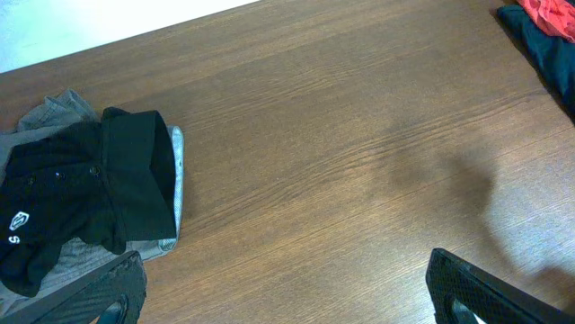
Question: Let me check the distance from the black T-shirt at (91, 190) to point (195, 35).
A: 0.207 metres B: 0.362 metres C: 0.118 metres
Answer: B

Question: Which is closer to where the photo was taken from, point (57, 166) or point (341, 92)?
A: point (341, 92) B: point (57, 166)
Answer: B

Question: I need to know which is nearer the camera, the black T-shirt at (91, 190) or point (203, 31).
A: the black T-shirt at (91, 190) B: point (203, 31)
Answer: A

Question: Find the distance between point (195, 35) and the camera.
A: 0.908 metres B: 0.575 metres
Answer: B

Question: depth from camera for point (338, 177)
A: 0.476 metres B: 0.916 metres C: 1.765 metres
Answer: A

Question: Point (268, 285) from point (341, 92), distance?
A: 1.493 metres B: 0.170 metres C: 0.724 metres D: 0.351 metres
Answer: D

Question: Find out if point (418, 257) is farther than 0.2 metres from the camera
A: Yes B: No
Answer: A

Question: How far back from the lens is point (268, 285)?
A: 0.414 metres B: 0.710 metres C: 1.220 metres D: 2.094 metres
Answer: A

